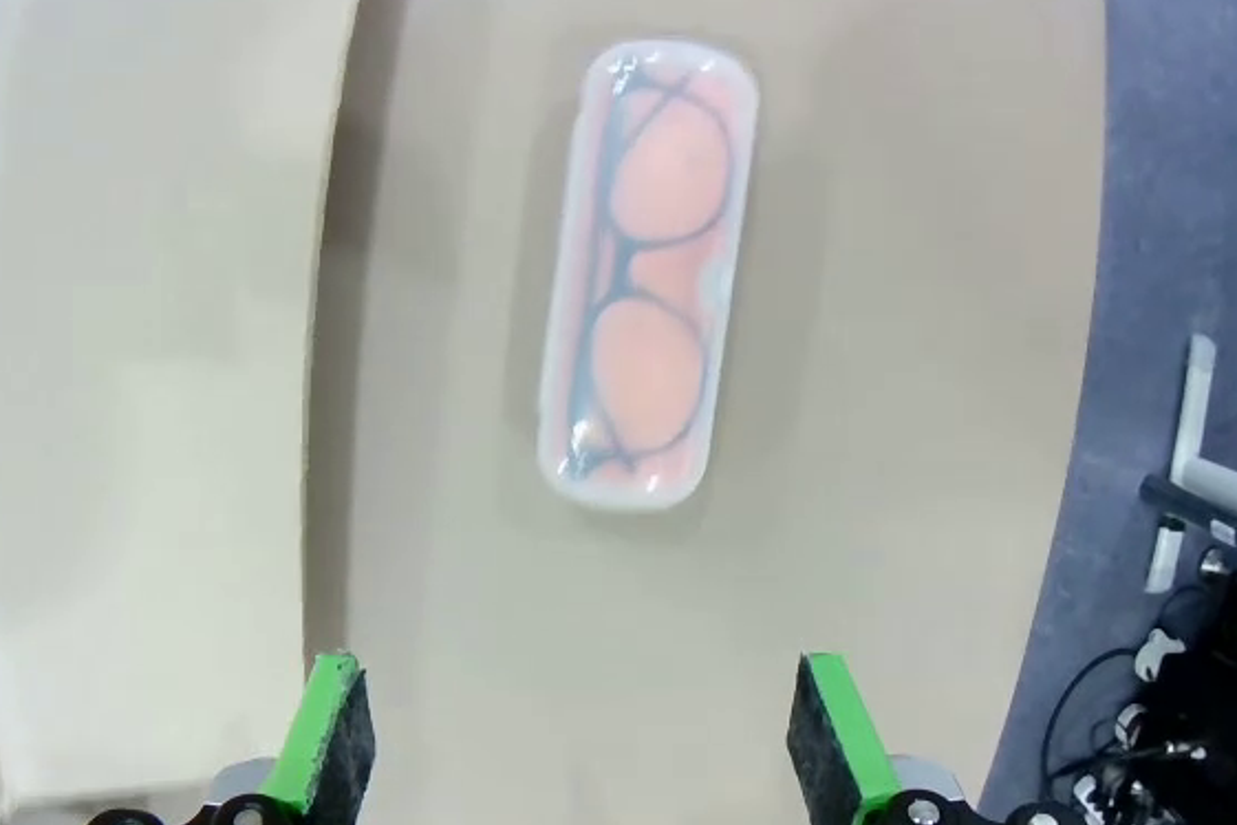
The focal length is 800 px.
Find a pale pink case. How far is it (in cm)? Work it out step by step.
Pixel: (649, 274)
Edge pixels: (556, 263), (731, 287)
Size in pixels = √((731 - 556)² + (287 - 263)²) = 177 px
Actual size ≈ 6.5 cm
Distance from the camera = focal length × actual size / size in pixels = 800 × 6.5 / 177 = 29.4 cm
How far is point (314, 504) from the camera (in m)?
0.297
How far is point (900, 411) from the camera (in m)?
0.303
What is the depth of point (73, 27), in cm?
17.4
